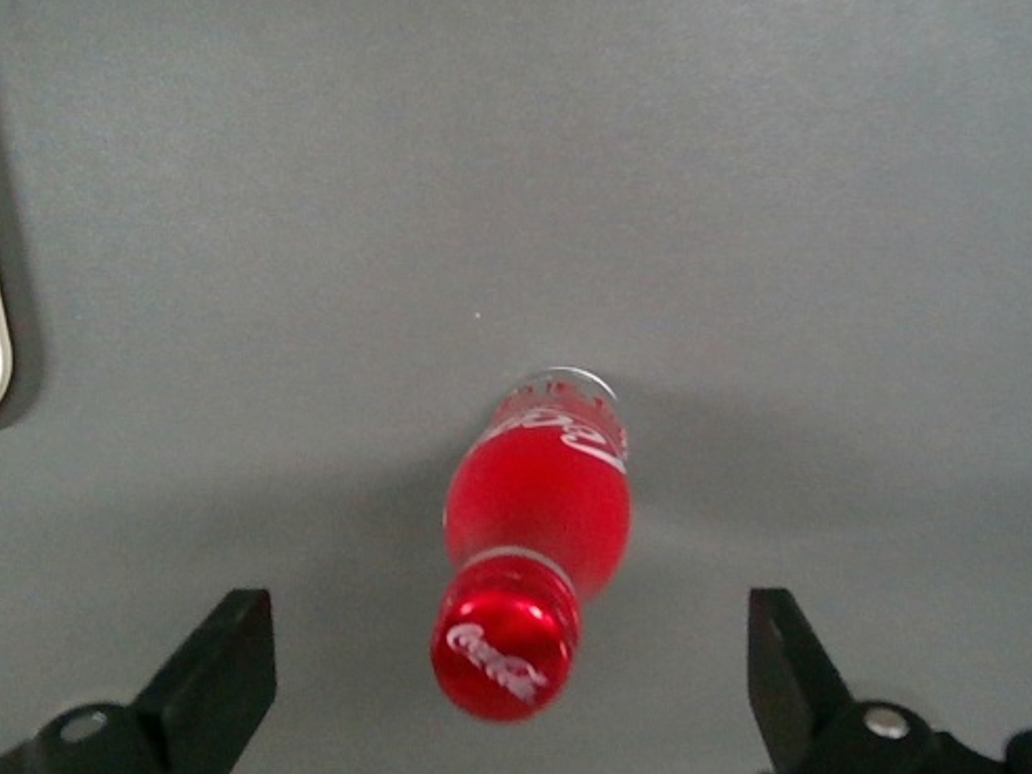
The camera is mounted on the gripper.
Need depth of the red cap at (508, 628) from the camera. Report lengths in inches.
5.7in
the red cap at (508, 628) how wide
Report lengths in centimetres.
2.5cm
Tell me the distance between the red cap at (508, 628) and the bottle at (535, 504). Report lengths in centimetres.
5.1cm
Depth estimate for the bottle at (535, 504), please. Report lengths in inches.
7.7in
